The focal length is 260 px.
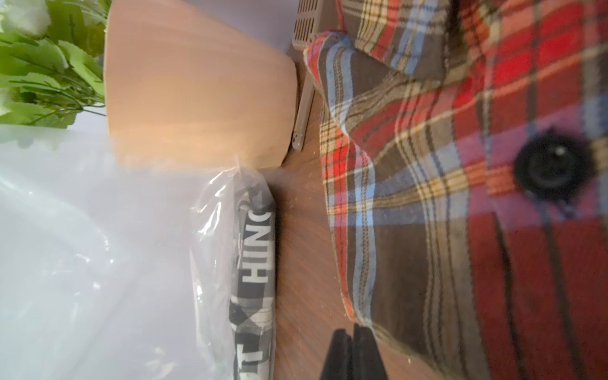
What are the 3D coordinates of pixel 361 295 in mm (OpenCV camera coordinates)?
(32, 54, 142)

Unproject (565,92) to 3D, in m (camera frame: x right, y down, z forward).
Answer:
(0.064, -0.022, 0.058)

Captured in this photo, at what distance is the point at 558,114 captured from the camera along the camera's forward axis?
0.060 m

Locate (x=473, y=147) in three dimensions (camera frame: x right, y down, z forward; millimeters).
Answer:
(59, -14, 87)

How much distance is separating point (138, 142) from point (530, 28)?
0.301m

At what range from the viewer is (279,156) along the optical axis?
349 millimetres

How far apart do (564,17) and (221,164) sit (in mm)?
320

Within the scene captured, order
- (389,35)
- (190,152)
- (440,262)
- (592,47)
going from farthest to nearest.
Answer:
(190,152)
(389,35)
(440,262)
(592,47)

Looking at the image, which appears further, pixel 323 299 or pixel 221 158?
pixel 221 158

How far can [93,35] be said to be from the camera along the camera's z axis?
12.50 inches

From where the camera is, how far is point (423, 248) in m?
0.107

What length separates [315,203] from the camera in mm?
261

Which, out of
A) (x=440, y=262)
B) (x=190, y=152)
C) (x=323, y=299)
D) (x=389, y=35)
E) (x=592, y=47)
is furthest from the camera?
(x=190, y=152)

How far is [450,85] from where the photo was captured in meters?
0.095

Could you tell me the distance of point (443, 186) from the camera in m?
0.099

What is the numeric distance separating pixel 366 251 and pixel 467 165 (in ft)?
0.232

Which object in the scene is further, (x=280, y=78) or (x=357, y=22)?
(x=280, y=78)

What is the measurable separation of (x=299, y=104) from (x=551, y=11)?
0.287 m

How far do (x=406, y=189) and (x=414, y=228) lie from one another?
0.017m

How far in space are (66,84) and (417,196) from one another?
37.9 centimetres

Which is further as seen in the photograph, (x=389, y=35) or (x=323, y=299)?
(x=323, y=299)

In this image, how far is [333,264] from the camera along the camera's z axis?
0.711ft

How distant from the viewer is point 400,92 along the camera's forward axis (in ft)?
0.394
